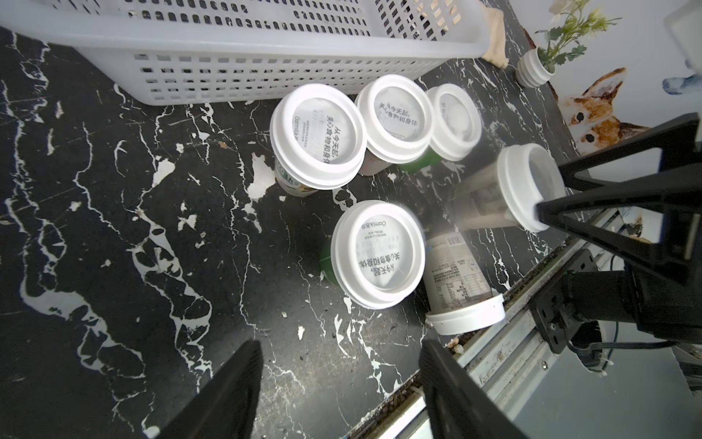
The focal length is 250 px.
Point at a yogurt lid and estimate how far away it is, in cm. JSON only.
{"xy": [318, 128], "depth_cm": 17.8}
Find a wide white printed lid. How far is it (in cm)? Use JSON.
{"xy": [376, 238], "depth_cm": 17.8}
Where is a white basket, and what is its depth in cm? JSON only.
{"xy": [178, 51], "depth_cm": 11.8}
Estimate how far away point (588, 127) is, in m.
0.53
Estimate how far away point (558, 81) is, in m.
0.55
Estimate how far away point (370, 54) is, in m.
0.17
